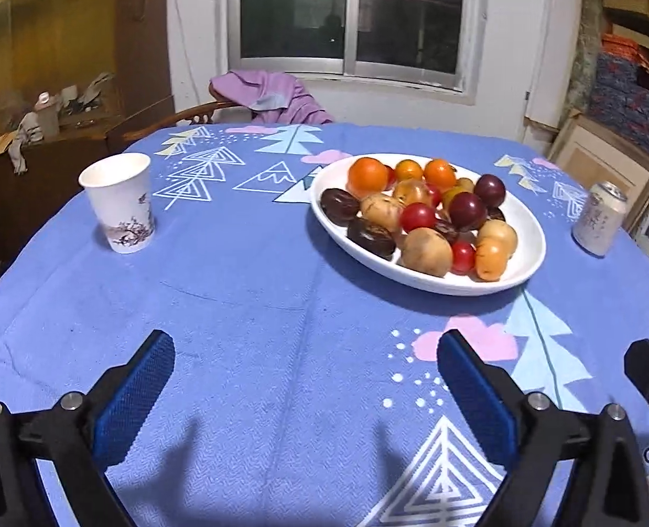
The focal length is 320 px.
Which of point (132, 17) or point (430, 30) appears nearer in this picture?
point (132, 17)

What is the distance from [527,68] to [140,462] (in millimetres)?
1746

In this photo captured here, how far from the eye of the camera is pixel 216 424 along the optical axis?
0.169m

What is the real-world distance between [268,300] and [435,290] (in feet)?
0.425

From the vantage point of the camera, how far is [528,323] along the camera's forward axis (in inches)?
9.52

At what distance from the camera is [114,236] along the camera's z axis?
10.38 inches

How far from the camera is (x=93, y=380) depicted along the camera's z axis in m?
0.172

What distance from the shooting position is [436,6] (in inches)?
41.67

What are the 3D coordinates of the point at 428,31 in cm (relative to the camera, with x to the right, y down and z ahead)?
(50.1, -105.5, 114.5)

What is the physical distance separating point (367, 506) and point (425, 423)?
65 millimetres

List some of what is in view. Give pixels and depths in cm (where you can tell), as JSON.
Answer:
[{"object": "drink can", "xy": [600, 226]}, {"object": "paper cup", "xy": [119, 202], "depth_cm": 24.1}, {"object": "white plate", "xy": [528, 242], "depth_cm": 28.7}]

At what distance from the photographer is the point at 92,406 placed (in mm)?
60

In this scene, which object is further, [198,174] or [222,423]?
[198,174]

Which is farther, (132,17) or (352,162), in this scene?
(132,17)

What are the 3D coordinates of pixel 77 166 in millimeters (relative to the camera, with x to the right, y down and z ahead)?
(-850, -325, 833)

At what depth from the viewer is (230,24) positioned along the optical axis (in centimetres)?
112.2

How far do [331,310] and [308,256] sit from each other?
0.066 m

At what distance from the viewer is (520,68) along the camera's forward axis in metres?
1.087
